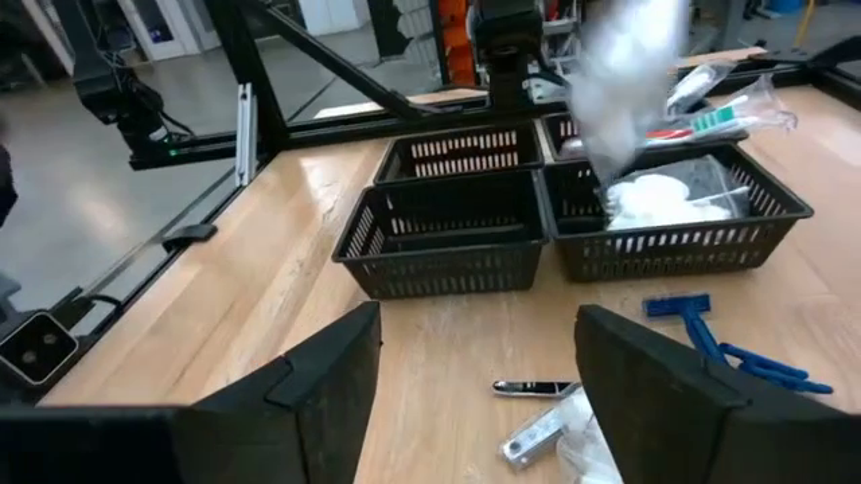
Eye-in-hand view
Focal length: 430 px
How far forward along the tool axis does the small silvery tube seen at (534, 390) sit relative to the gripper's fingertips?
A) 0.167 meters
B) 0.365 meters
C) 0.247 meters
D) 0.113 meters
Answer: D
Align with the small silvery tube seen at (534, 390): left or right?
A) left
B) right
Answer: B
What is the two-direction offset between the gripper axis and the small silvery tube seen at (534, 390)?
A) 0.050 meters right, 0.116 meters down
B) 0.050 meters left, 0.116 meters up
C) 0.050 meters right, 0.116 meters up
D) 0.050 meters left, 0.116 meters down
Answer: A
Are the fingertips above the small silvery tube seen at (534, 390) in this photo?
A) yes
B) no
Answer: A
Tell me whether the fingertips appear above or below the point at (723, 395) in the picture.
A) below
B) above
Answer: B
